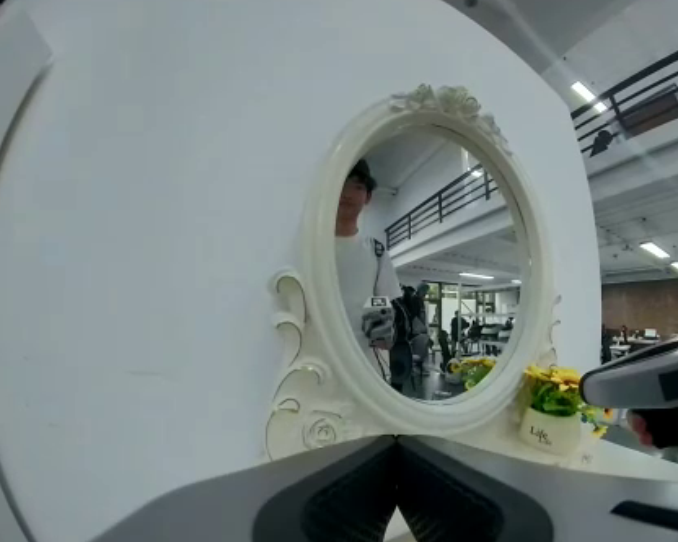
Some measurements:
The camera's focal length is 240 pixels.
Operator: Let me check the distance from the spot at pixel <191, 419> to the spot at pixel <333, 271>. Answer in inches.
Robot: Close to 12.9 inches.
Operator: Work out how far the spot at pixel <538, 277> is from the spot at pixel <181, 236>. Answer in inches.
Robot: 27.5 inches
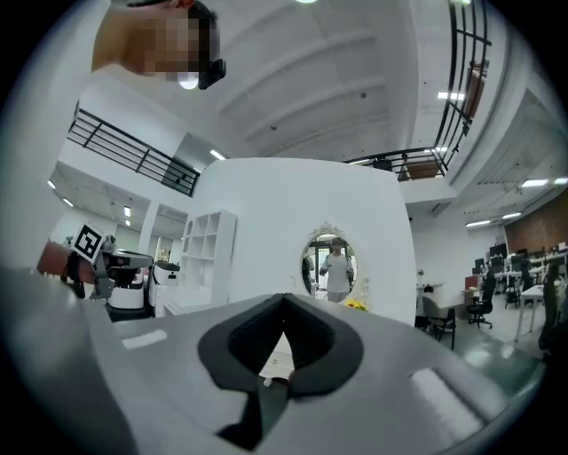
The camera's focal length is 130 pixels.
Operator: Let me check the distance from the spot at pixel <358, 166> to the spot at pixel <288, 154>. Answer in inches.
Robot: Close to 183.5 inches.
Operator: Work out how far the spot at pixel <403, 259> is from the spot at pixel <343, 139>. Answer in inches.
Robot: 200.7 inches
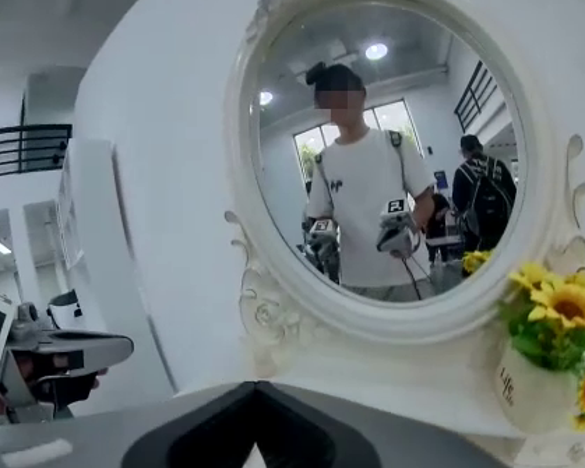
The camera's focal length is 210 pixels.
Operator: Let me check the distance from the spot at pixel <453, 285> to the spot at pixel <359, 382>. Answer in inches.
Robot: Close to 8.4 inches.
Operator: Work out how far the spot at pixel <201, 235> is from the spot at pixel <91, 229>. Answer in inches.
Robot: 31.1 inches
